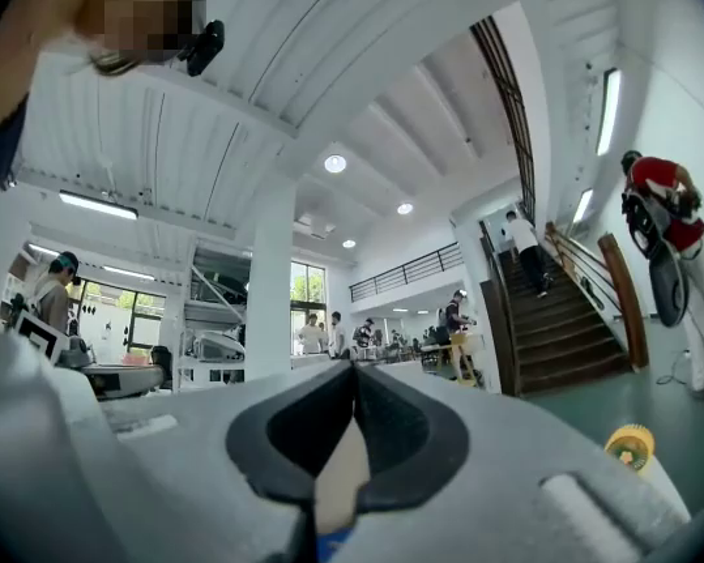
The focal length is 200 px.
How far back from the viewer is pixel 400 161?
5674 millimetres

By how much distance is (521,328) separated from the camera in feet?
8.081

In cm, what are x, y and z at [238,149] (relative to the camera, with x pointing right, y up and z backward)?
(-113.8, 128.1, -154.5)

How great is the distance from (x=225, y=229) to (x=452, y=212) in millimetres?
6682

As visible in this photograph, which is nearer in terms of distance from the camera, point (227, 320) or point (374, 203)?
point (227, 320)

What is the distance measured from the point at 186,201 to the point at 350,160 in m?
4.767

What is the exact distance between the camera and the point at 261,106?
46.94 inches

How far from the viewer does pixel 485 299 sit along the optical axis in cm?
194.9

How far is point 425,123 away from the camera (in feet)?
14.835

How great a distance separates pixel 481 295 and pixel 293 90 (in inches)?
106.19

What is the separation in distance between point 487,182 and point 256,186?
6.898 m

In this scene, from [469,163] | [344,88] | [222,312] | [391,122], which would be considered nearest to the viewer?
[344,88]

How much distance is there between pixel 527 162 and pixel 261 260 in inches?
180.43

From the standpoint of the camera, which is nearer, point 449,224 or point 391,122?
point 391,122

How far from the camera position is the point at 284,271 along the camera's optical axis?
1452 millimetres

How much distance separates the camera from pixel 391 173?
6074mm

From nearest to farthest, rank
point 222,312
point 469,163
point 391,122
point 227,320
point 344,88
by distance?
point 344,88 < point 222,312 < point 227,320 < point 391,122 < point 469,163

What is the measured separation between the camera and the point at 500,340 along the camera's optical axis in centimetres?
179.2

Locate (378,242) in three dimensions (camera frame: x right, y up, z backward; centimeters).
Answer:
(110.6, 164.9, -816.6)

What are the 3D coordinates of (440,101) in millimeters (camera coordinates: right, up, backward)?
(2355, 4689, -3697)

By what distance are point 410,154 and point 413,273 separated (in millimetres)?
4071

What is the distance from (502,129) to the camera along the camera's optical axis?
4.299 meters

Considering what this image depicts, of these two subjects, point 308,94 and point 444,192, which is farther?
point 444,192
